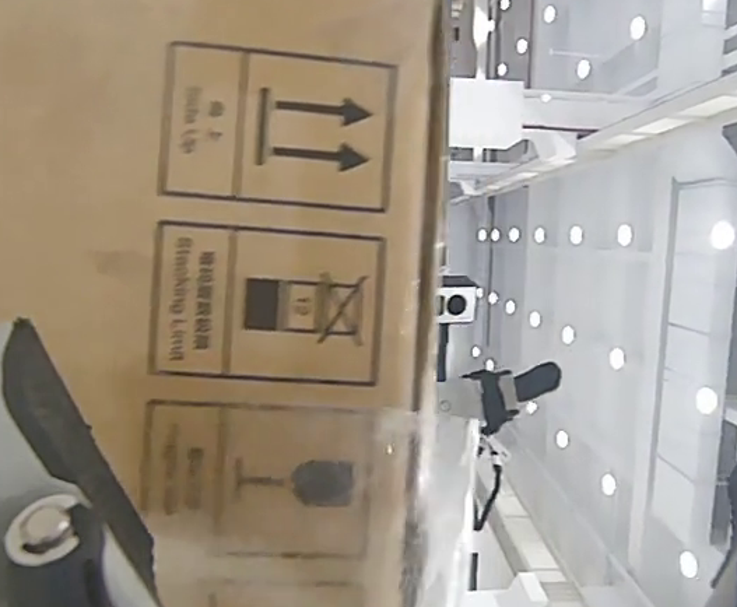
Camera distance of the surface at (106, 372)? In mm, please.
144 mm

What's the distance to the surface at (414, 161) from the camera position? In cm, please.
14.9 cm

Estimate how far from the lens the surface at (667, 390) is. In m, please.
5.776 m

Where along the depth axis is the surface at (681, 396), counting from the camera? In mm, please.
5626 mm

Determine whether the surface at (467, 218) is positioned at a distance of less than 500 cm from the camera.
No

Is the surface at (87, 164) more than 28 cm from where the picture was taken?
No

